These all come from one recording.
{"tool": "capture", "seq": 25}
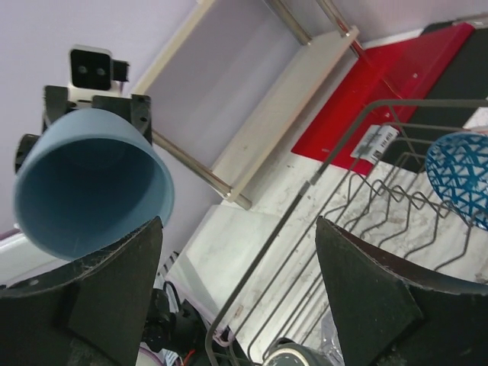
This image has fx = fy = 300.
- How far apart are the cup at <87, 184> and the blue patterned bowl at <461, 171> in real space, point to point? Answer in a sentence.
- That's roughly 37.6 centimeters.
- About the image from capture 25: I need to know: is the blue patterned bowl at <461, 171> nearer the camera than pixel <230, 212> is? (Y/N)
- Y
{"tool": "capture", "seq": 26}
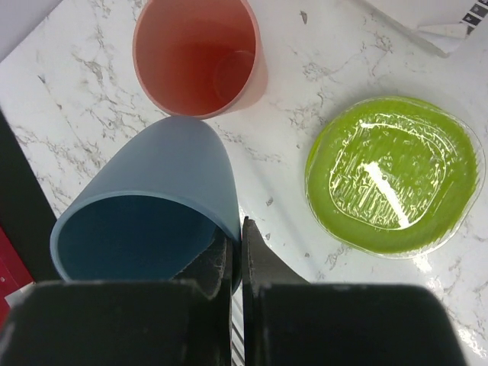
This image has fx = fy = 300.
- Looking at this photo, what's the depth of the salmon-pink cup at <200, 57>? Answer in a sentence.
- It's 26.7 centimeters away.
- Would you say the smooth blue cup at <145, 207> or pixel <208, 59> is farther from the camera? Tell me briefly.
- pixel <208, 59>
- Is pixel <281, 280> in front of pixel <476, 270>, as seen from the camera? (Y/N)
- Y
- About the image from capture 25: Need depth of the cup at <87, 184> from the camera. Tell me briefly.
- Somewhere near 22.7 centimeters.
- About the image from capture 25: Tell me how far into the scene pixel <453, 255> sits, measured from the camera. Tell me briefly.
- Looks like 33.8 centimeters.
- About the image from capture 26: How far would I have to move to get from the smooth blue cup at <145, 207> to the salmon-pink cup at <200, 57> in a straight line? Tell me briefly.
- About 15.9 centimeters apart.
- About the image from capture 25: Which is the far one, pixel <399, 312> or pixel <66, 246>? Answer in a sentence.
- Pixel <66, 246> is further.
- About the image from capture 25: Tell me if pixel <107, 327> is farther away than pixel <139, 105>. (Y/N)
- N
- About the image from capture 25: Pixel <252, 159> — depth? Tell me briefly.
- 68.9 centimeters, roughly.
